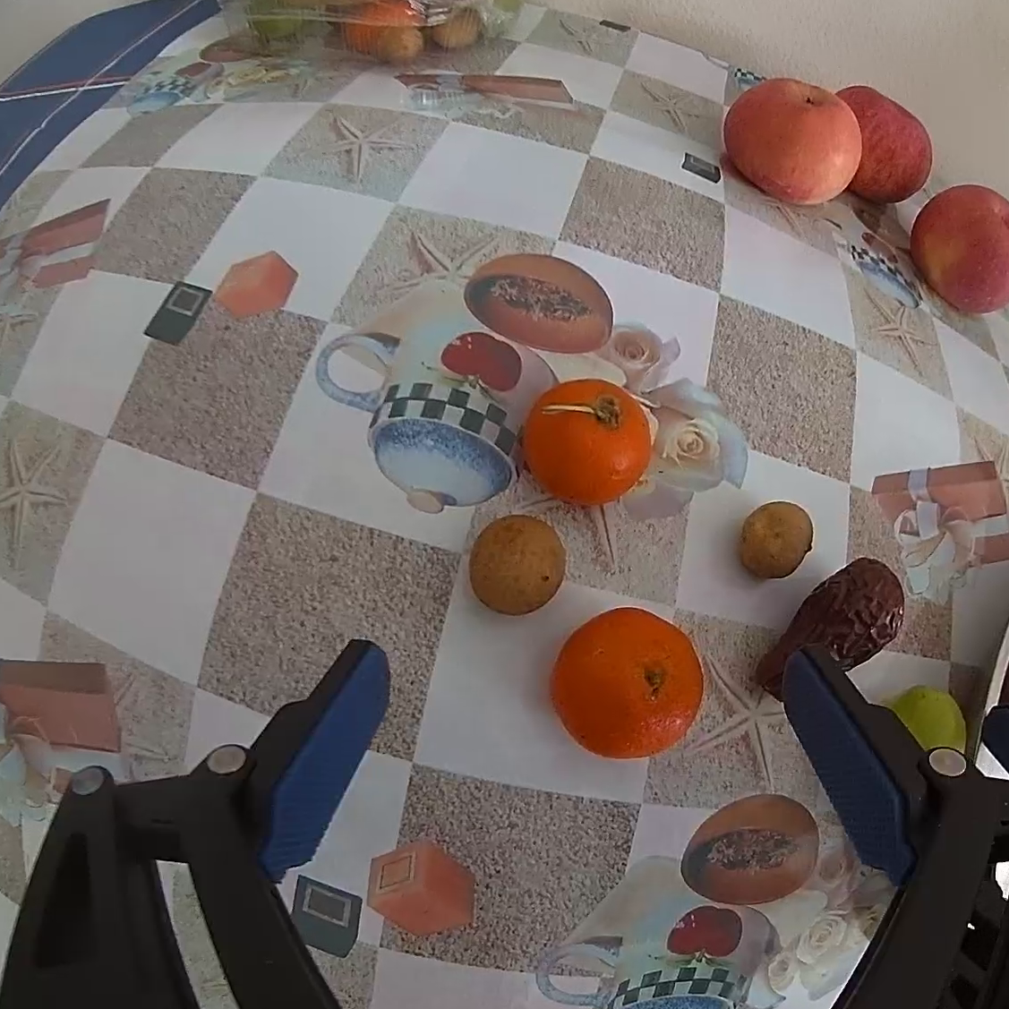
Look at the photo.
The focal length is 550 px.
Input: To move the view from the green fruit at 932,716 over to the small brown round fruit at 519,559, should the camera pan right or left?
(A) left
(B) right
Output: (A)
Input: After a quarter turn to the left, which edge would the green fruit at 932,716 be closer to, the top or bottom?
(A) top
(B) bottom
Output: (A)
